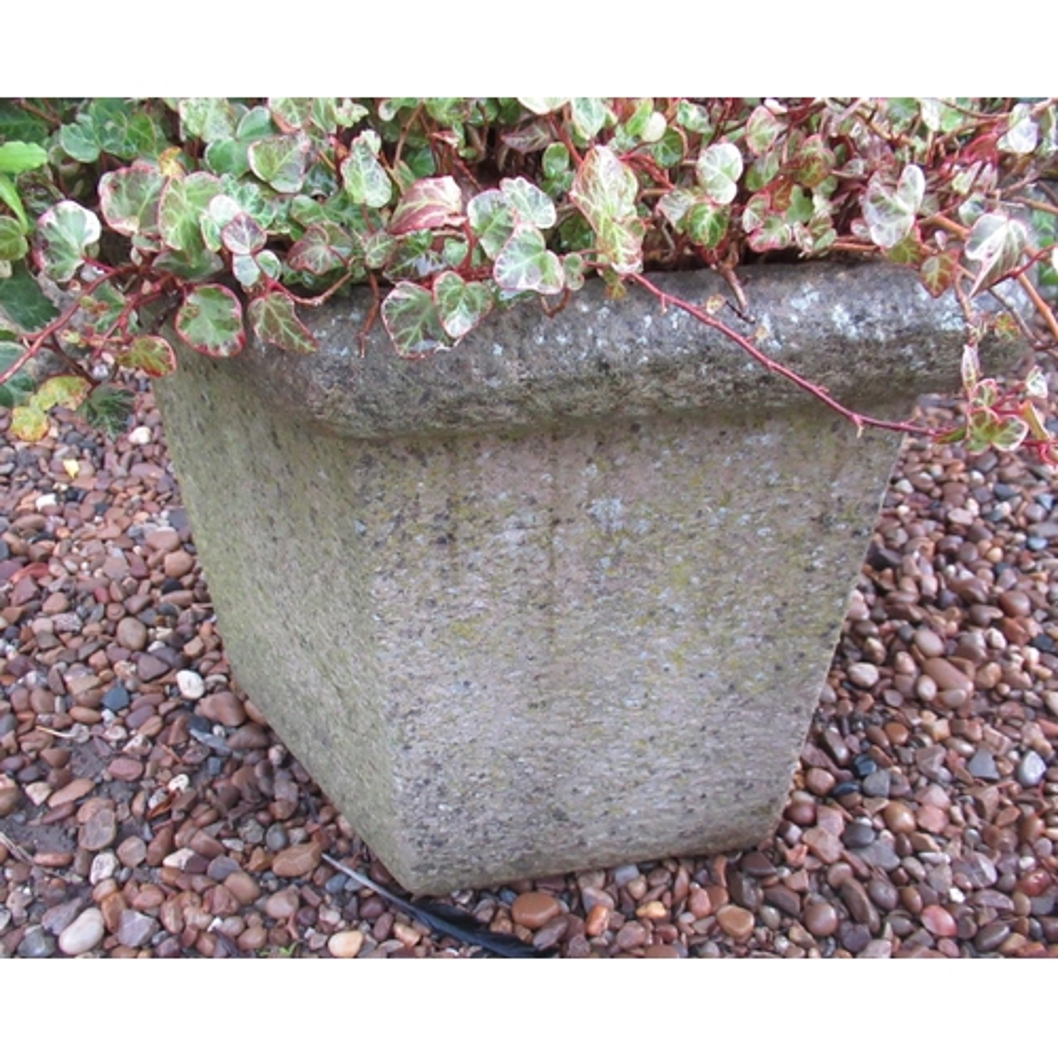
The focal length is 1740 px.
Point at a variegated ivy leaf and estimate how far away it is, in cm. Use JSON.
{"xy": [610, 208], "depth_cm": 67.6}
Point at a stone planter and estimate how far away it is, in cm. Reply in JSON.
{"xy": [551, 563], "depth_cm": 80.5}
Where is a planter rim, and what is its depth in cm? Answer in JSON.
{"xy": [627, 358], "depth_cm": 70.8}
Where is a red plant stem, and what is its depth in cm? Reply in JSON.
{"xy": [779, 367], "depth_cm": 70.3}
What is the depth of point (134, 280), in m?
0.73
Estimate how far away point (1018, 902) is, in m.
1.00
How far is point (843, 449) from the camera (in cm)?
78.9
